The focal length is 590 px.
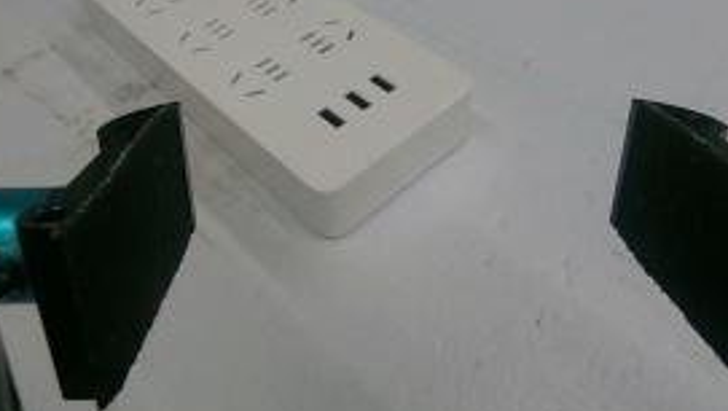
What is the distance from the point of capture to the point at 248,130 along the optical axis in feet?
0.741

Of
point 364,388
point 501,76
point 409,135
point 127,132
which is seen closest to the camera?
point 127,132

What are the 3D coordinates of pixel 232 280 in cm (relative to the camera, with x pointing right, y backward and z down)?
(-4.9, -22.0, 2.8)

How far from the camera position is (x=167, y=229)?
0.101m

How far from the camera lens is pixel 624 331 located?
0.662ft

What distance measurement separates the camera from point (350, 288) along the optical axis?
0.708 feet

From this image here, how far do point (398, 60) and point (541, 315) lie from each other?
11.7 centimetres

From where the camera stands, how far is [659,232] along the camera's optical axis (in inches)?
3.95

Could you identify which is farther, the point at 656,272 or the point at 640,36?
the point at 640,36

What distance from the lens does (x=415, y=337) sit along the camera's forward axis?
204 mm

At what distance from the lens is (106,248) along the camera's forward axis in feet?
0.265

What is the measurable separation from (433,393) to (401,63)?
5.21 inches

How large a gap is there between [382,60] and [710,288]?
0.592 ft

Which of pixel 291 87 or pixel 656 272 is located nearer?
pixel 656 272

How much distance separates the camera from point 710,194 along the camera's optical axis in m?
0.087

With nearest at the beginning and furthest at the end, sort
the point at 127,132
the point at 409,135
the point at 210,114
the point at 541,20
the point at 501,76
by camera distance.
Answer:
the point at 127,132 → the point at 409,135 → the point at 210,114 → the point at 501,76 → the point at 541,20

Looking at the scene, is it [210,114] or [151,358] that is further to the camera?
[210,114]

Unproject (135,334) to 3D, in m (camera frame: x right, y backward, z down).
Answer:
(-0.034, -0.088, 0.019)

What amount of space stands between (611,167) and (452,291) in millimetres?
91

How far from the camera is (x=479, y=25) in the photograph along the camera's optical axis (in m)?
0.307

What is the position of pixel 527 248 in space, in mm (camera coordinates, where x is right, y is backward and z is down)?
(62, -223, 16)

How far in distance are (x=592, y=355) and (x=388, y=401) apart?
0.227 ft

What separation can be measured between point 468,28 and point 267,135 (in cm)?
14.2
